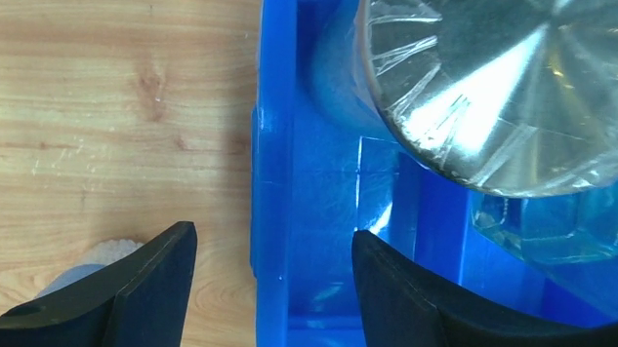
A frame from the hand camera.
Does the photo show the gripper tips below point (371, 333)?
No.

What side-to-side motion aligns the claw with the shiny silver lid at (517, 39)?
Approximately 0.046 metres right.

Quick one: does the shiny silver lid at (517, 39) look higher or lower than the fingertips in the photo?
In the photo, the shiny silver lid at (517, 39) appears higher than the fingertips.

